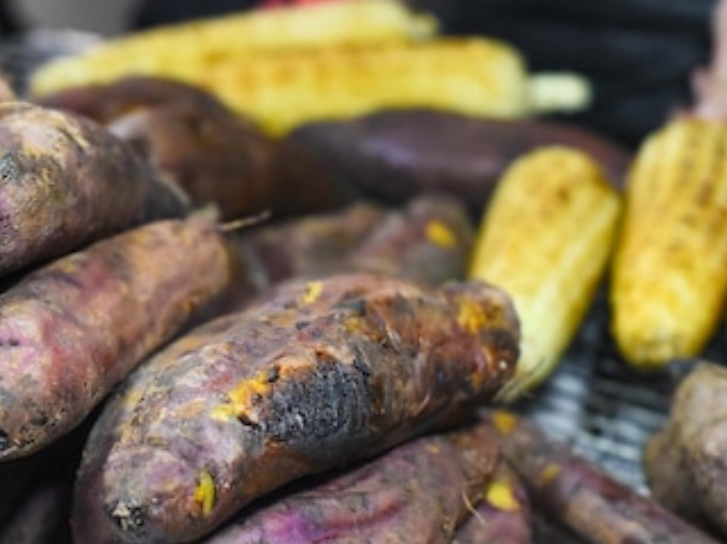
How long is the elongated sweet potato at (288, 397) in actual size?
~14.8 cm
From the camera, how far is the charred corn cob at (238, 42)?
~124.5 cm
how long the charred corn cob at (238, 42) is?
~21.2 cm
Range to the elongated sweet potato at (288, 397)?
~72.5 cm
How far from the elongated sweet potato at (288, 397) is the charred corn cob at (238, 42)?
~55.3 cm
